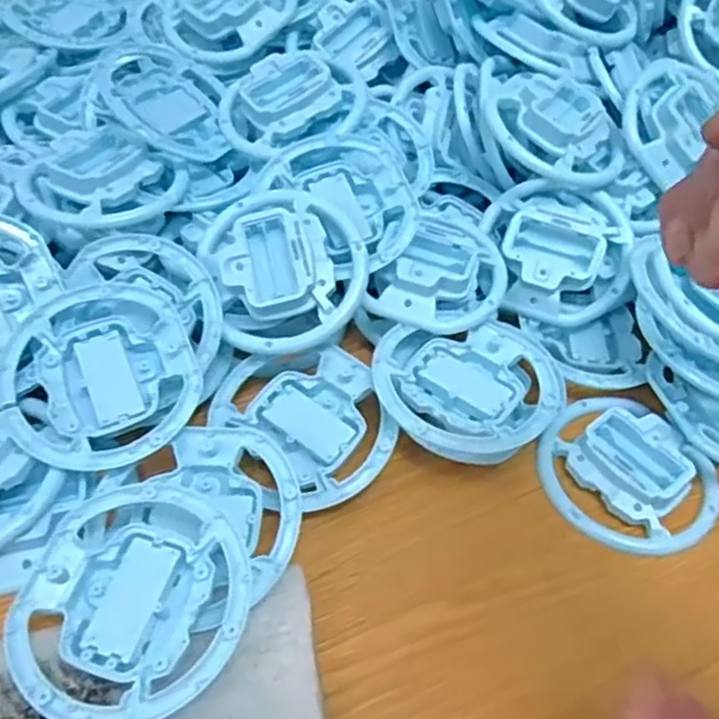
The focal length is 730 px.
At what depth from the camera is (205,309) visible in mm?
431

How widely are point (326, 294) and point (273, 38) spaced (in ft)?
0.838

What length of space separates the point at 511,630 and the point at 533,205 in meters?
0.273

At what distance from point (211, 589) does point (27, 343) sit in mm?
173

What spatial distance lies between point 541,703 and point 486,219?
1.001 ft

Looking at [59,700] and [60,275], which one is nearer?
[59,700]

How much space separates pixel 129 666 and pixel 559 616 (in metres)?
0.207

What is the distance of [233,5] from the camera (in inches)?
21.65

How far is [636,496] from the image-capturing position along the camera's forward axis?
405mm

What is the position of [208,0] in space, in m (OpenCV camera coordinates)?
(-0.115, -0.273, 0.558)

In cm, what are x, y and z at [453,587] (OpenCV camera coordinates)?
(4.9, 11.9, 38.4)

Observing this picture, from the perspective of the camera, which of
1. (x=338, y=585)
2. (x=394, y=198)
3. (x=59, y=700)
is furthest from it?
(x=394, y=198)

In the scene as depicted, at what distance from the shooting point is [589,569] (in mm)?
386

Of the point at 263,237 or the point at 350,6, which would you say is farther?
the point at 350,6

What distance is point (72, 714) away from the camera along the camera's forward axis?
1.017 feet

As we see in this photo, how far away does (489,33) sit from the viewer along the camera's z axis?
531 millimetres

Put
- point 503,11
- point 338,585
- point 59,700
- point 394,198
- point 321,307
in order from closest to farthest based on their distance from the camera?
point 59,700 → point 338,585 → point 321,307 → point 394,198 → point 503,11

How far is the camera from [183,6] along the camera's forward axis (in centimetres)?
56.1

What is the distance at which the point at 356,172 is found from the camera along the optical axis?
0.481m

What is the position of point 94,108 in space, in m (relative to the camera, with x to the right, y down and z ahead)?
(-0.190, -0.180, 0.529)

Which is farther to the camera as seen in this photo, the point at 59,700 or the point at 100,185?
the point at 100,185

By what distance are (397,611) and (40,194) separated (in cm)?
34.1

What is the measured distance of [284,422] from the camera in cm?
42.6
